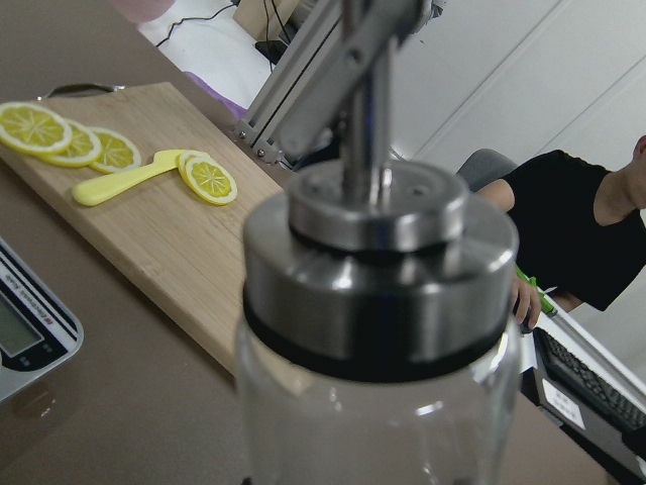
As seen in the photo, which lies farther from the camera: the surface at 504,86 or the surface at 115,321? Answer: the surface at 504,86
Determine whether the surface at 39,181 is positioned at a distance of less than 15 centimetres from the camera. Write 1 for yes and 0 for no. Answer: 0
Measure how far the surface at 115,321 and the surface at 504,86 are from each other. (Unit: centimeters) A rough figure will do. Spell it out. Answer: two hundred twenty-five centimetres
Camera-to-surface at 45,256 range in centimeters? A rough figure will do. Spell it out. Answer: thirty-three centimetres
Find the depth of the surface at 221,24. (Unit: centimeters) A rough figure will do. Spell it out. Answer: one hundred thirteen centimetres
Quick one: depth of the surface at 504,84 in centimeters? A rough figure will do. Spell it out. Answer: two hundred nineteen centimetres
Give me the depth of the surface at 537,352. (Unit: centimeters) A rough figure will do. Spell it out. Answer: ninety-six centimetres
